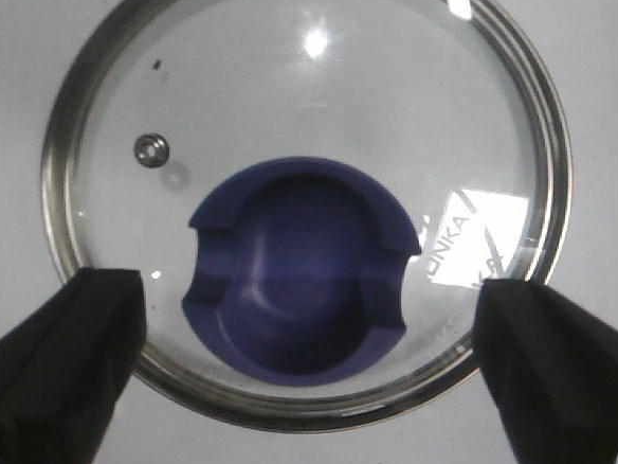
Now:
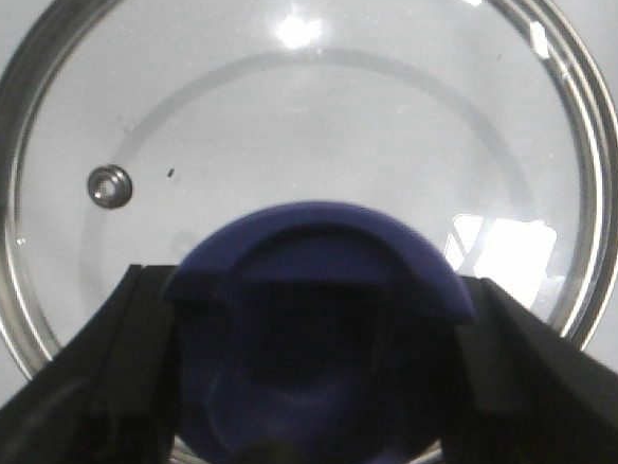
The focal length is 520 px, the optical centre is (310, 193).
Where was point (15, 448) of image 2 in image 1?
on the gripper
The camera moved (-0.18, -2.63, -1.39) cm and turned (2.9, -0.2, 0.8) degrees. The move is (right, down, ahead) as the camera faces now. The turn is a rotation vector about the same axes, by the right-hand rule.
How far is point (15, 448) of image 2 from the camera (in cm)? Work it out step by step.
In image 1: it moves with the camera, so can't triangulate
Depth ≈ 6.4 cm
